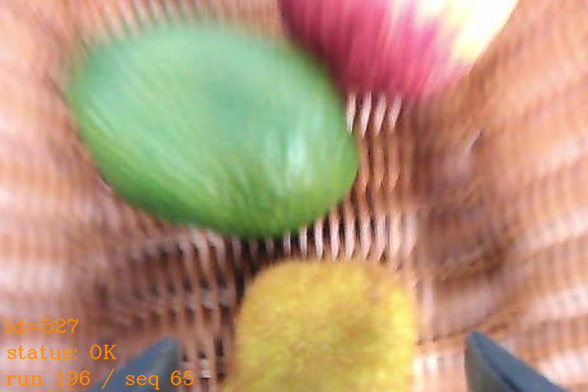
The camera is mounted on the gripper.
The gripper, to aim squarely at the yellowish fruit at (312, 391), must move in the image down.
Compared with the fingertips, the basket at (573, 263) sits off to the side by 72 mm right.
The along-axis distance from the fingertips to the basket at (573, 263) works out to 51 mm.
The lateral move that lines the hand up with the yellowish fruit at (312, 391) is 4 mm left.
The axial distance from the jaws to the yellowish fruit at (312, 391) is 11 mm.
